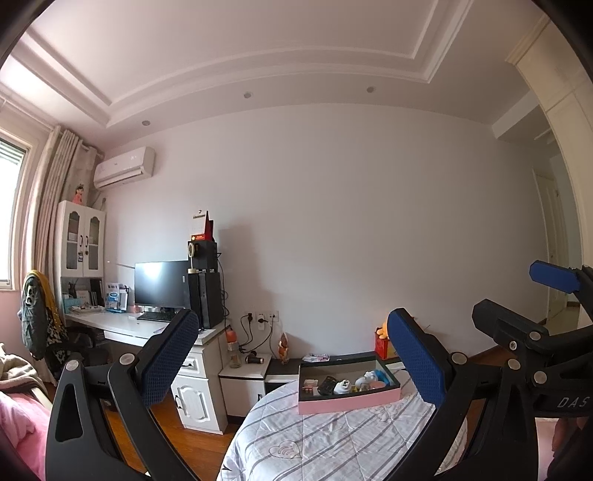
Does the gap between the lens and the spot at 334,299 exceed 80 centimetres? yes
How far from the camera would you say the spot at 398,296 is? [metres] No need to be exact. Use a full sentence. The spot at 398,296 appears at a camera distance of 1.59 metres.
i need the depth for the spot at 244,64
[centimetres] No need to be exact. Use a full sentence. Measured from the camera, the spot at 244,64 is 137 centimetres away.
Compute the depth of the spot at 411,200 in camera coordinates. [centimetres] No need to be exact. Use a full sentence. From where the picture was taken, the spot at 411,200 is about 169 centimetres away.
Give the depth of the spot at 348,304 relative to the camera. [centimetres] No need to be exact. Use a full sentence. In camera coordinates, the spot at 348,304 has a depth of 161 centimetres.
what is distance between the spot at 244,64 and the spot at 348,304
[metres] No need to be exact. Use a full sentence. Between the spot at 244,64 and the spot at 348,304, the distance is 2.03 metres.
